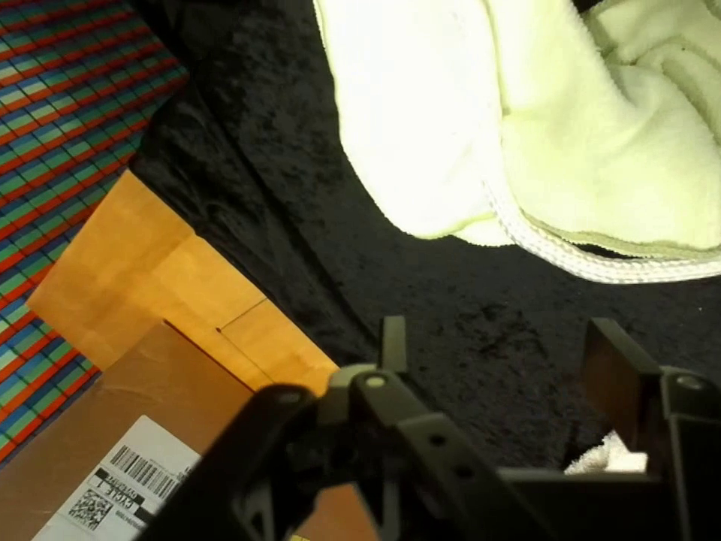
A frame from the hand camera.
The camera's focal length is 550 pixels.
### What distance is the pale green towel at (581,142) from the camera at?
23.5 centimeters

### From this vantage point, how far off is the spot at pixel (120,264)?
52.9 centimeters

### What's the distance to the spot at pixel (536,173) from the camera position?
25.1 centimeters

